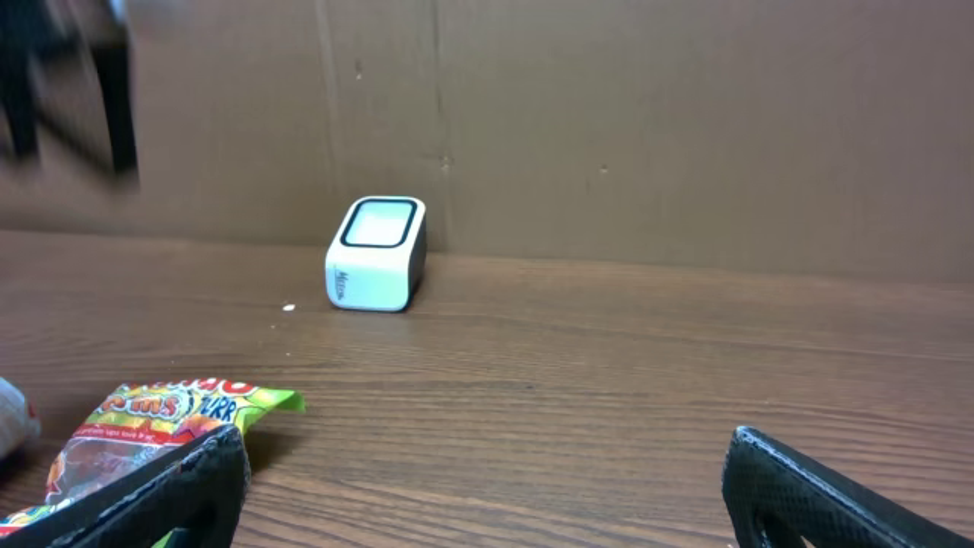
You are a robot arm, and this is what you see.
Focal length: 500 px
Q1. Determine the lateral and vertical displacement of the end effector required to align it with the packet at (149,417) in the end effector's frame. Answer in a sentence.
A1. The gripper should go 21.1cm to the left and 14.1cm down.

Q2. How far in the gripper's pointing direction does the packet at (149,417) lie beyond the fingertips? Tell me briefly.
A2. Something like 17.0cm.

